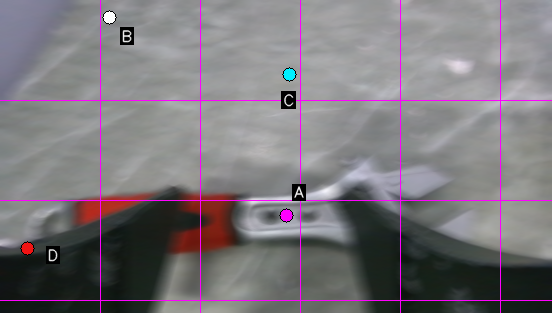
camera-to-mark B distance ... 24.1cm
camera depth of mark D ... 6.7cm
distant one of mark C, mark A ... mark C
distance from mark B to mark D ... 24.1cm
